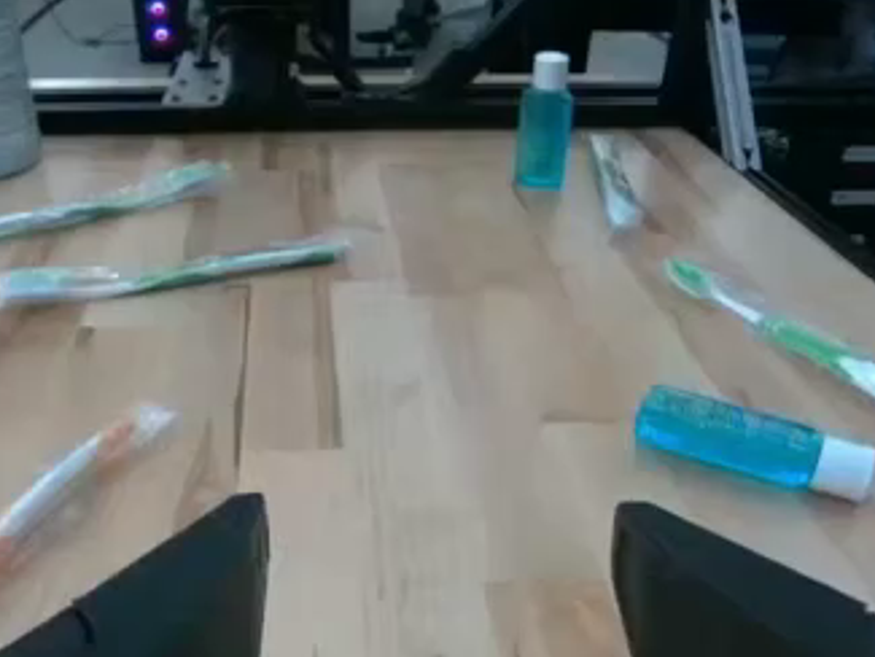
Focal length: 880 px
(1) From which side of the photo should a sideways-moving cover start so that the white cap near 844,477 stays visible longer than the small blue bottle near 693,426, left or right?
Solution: Left
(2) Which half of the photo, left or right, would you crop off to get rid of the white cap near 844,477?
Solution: Right
